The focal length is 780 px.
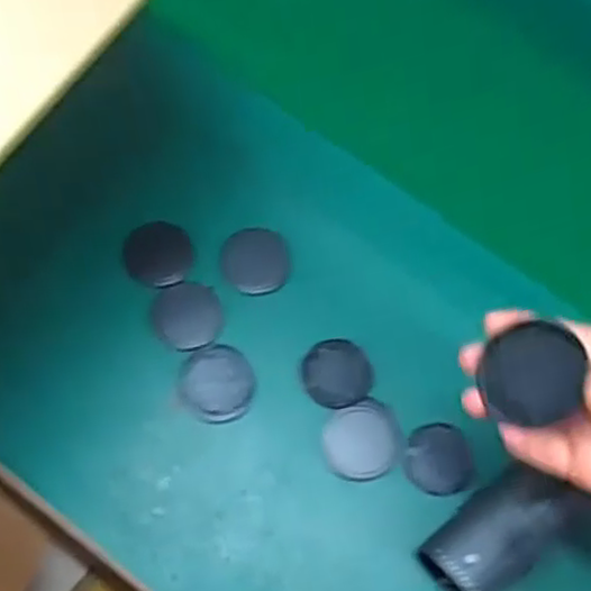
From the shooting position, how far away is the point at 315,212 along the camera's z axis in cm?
62.0

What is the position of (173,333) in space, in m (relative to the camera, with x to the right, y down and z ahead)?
(-0.088, 0.030, 0.577)

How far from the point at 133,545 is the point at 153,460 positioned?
0.063 meters

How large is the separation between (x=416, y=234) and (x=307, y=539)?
25.0cm

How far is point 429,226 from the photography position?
2.043 ft

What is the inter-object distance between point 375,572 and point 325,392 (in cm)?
13.1

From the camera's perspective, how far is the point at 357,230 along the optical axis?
61.2cm

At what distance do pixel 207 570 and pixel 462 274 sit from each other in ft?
0.963

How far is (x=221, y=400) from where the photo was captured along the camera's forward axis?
21.79 inches

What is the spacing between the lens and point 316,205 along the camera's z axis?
622 mm

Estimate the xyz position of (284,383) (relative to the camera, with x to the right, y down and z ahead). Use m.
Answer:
(-0.007, 0.065, 0.557)

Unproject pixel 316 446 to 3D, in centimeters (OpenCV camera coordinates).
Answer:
(1.5, 10.6, 53.1)

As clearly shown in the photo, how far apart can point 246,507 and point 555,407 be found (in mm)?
242

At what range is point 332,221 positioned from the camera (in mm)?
615

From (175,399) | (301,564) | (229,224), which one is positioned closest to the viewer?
(301,564)

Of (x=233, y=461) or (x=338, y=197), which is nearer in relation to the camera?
(x=233, y=461)

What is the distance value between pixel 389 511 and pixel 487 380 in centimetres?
18.0

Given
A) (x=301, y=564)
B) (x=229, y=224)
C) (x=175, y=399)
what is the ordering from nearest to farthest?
(x=301, y=564), (x=175, y=399), (x=229, y=224)

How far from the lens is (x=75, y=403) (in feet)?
1.849

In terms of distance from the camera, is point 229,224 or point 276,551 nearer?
point 276,551

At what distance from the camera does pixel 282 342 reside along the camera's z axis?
572mm

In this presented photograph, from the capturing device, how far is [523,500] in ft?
1.519

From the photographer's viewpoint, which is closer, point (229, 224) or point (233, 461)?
point (233, 461)
